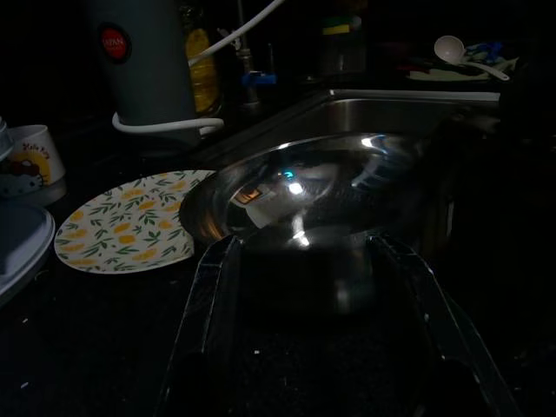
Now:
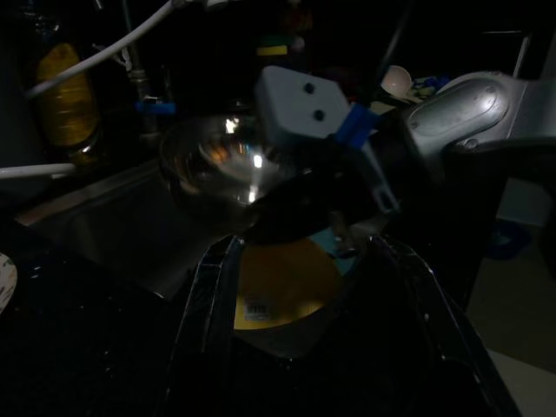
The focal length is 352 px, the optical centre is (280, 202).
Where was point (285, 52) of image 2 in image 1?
[347, 30]
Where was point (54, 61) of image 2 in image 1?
[193, 42]
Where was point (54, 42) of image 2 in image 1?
[193, 27]
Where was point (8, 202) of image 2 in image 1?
[180, 151]
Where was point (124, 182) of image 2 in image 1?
[245, 139]
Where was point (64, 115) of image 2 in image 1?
[197, 87]
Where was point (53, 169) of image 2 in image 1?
[215, 123]
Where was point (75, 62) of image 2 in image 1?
[206, 43]
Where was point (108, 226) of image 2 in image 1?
hidden
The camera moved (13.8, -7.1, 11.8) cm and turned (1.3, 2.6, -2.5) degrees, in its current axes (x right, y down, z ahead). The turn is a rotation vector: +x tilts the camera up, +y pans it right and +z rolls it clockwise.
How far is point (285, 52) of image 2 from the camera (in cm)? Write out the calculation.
In image 1: (347, 30)
Lens distortion: small
Corrected for the turn = (347, 30) rotated by (-1.3, -2.6, 2.5) degrees = (337, 44)
Shift in x = 337 − 285 = 52 px
Pixels from centre = 337 − 280 = 57 px
Depth = (focal length × move right − pixels from centre × move ahead) ÷ shift = (352 × 13.8 − 57 × 11.8) ÷ 52 = (4857.6 − 672.6) ÷ 52 = 4185 ÷ 52 = 80.5 cm
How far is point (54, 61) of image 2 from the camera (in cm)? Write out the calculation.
In image 1: (193, 42)
Lens distortion: small
Corrected for the turn = (193, 42) rotated by (-1.3, -2.6, 2.5) degrees = (184, 46)
Shift in x = 184 − 54 = 130 px
Pixels from centre = 184 − 280 = -96 px
Depth = (focal length × move right − pixels from centre × move ahead) ÷ shift = (352 × 13.8 − (-96) × 11.8) ÷ 130 = (4857.6 − (-1132.8)) ÷ 130 = 5990.4 ÷ 130 = 46.1 cm
